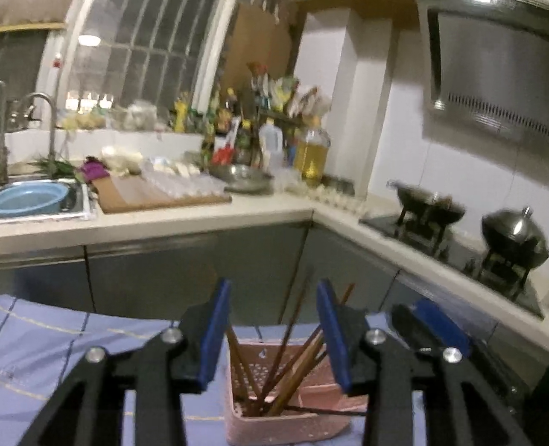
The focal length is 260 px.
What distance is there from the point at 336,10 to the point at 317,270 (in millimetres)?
1331

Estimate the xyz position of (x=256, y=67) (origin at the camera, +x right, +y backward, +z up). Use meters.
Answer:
(-0.079, -1.038, 0.703)

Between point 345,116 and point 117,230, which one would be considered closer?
point 117,230

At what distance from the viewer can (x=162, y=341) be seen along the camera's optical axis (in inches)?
2.88

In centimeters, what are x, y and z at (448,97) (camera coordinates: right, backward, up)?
(73.0, -83.6, 53.2)

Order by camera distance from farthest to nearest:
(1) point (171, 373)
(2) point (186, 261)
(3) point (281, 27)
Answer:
(3) point (281, 27), (2) point (186, 261), (1) point (171, 373)

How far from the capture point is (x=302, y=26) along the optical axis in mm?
1238

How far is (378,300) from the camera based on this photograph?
0.782m

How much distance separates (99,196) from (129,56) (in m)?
0.822

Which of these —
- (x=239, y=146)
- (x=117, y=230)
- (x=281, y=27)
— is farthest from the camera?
(x=281, y=27)

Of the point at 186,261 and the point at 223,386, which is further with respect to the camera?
the point at 186,261

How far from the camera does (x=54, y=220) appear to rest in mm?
421

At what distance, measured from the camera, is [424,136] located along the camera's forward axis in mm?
1079

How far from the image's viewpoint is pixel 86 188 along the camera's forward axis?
0.619 m

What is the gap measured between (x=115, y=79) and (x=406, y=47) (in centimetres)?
145.2

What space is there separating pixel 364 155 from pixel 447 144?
0.434m

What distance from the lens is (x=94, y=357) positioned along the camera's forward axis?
0.062 meters

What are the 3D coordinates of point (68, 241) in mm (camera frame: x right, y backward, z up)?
(-428, -423, -37)

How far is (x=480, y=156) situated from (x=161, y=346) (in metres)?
1.315

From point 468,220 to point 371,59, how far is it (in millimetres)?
931

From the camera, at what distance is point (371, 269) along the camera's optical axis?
799mm

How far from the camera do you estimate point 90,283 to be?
48.8 cm

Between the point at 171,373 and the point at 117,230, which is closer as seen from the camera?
the point at 171,373
